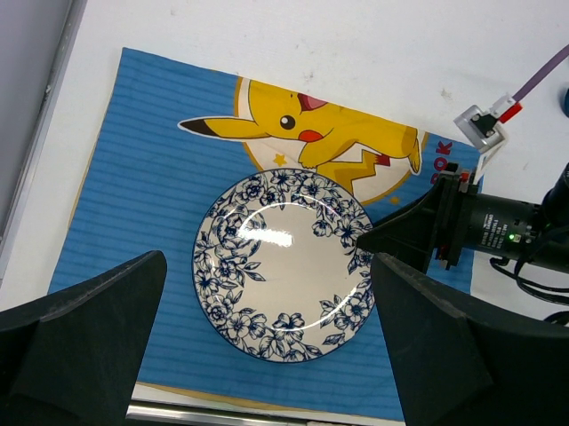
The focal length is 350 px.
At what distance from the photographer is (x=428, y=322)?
0.303 feet

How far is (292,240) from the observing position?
0.405m

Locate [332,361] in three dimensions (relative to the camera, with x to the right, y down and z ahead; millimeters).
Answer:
(58, 162, 390)

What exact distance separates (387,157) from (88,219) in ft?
1.181

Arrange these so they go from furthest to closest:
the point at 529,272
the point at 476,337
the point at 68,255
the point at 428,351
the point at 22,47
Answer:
the point at 529,272 → the point at 22,47 → the point at 68,255 → the point at 428,351 → the point at 476,337

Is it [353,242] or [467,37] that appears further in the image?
[467,37]

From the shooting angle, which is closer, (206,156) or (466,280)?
(206,156)

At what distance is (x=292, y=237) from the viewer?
1.331 feet

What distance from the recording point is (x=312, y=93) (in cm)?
44.3

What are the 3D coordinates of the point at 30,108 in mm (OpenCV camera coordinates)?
(-298, -131, 409)

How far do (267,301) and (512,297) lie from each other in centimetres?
32.4

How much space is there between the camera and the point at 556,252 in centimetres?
29.5

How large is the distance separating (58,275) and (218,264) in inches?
6.45

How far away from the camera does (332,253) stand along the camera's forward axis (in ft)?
1.348

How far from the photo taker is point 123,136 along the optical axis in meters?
0.391

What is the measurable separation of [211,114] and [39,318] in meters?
0.370

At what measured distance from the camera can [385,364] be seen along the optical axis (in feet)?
1.321

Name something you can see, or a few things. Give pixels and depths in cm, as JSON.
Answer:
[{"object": "plate", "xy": [283, 262], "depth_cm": 40.0}]
